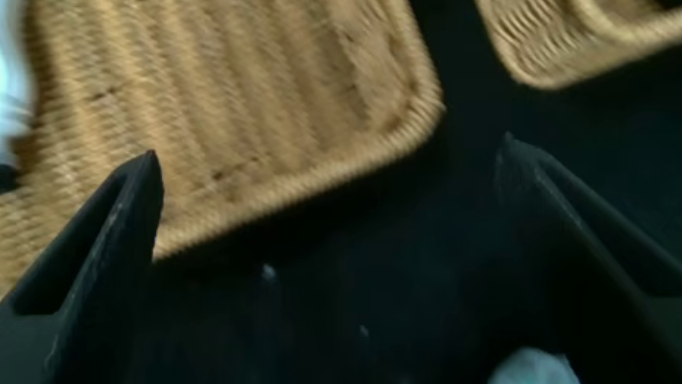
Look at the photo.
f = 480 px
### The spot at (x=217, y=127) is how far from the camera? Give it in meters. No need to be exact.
0.23 m

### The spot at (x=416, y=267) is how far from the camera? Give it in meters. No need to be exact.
0.25 m

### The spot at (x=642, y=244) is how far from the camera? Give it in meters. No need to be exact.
0.09 m

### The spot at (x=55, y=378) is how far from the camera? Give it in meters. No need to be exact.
0.06 m

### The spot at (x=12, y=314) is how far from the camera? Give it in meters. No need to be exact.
0.07 m

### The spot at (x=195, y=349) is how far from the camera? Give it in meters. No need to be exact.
0.23 m

